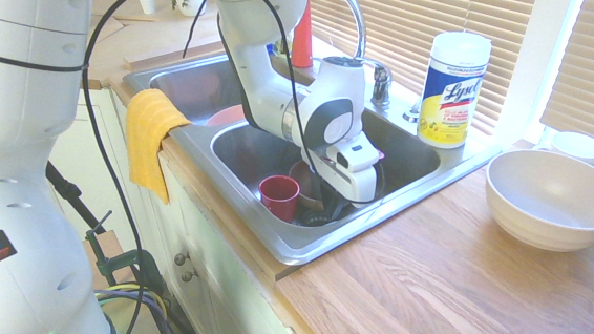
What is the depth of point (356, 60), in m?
0.68
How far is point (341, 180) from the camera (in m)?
0.78
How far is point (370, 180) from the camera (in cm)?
73.6
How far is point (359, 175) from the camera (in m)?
0.72
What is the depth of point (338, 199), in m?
0.83
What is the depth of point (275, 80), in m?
0.68
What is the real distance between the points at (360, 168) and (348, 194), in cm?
7.4
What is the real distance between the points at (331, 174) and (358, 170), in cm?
8.8
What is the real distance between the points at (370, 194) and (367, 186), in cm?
2.3
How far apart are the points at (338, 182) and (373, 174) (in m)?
0.08
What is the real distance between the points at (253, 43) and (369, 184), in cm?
34.6
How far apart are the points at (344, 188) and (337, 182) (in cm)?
2.3
